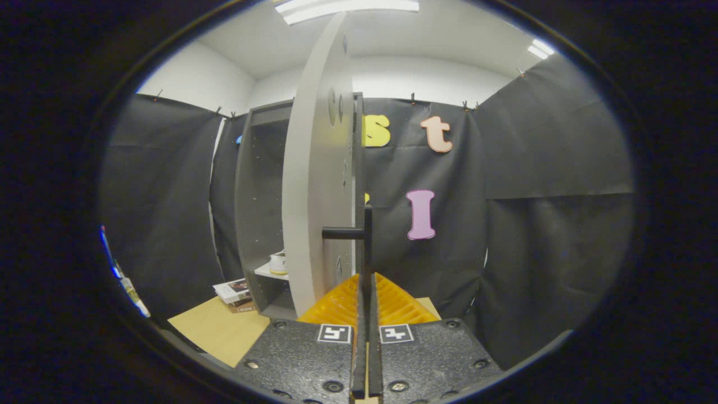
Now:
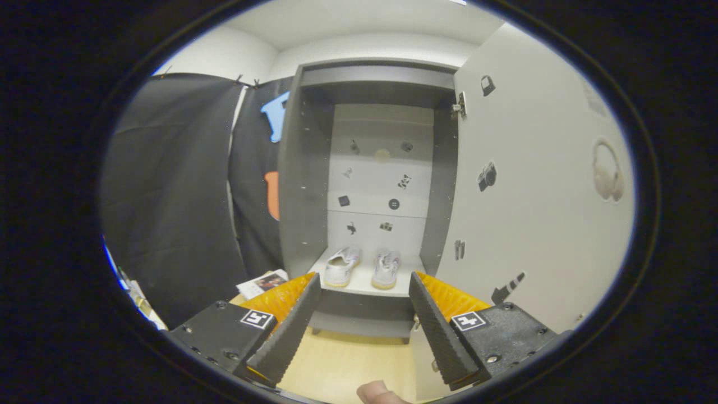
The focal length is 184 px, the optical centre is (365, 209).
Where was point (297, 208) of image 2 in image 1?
[249, 213]
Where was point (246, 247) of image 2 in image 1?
[225, 261]
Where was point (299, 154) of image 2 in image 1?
[250, 175]
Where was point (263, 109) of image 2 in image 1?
[238, 140]
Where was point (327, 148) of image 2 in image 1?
[280, 172]
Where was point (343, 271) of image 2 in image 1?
[279, 259]
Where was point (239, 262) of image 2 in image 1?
[219, 273]
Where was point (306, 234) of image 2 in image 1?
[258, 234]
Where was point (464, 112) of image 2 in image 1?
[347, 130]
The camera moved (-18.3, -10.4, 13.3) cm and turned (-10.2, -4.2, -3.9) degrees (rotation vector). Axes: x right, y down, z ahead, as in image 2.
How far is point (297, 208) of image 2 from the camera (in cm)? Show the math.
In image 1: (249, 213)
Lens distortion: too large to triangulate
Estimated depth ~ 41.1 cm
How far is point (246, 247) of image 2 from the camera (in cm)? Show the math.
In image 1: (225, 261)
Lens distortion: too large to triangulate
Estimated depth ~ 94.6 cm
